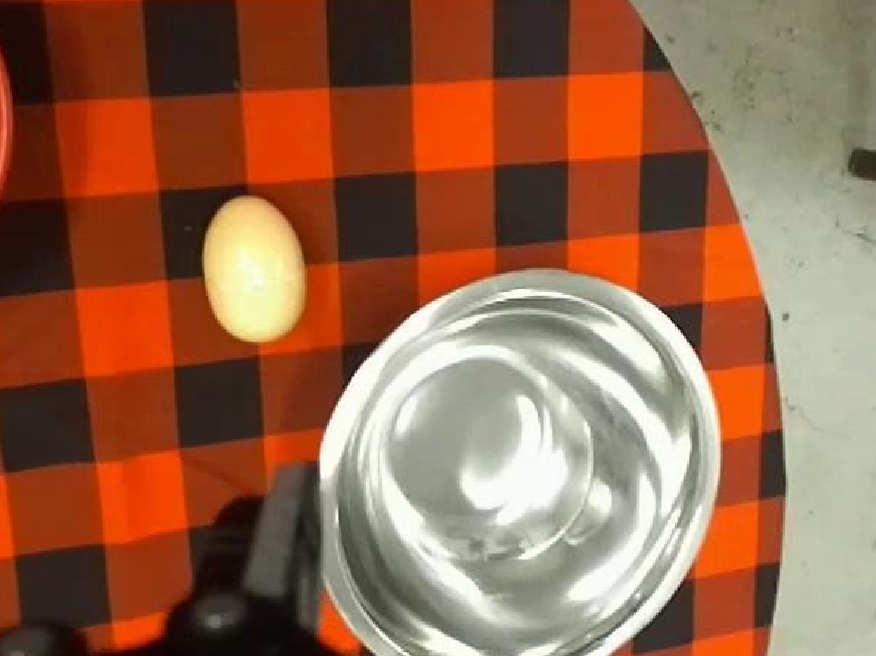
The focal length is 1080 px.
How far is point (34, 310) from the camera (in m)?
0.480
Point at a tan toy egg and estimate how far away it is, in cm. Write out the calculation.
Location: (254, 251)
Endpoints: (238, 196), (267, 341)
Size in pixels = sqrt((267 - 238)^2 + (341 - 196)^2) = 148 px
Physical size: about 6.4 cm
Depth = focal length * physical size / size in pixels = 1080 * 6.4 / 148 = 46.7 cm
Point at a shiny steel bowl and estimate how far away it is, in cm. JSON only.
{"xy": [522, 450], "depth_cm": 56.5}
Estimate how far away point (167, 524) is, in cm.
52.1
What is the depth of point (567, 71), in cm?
53.1
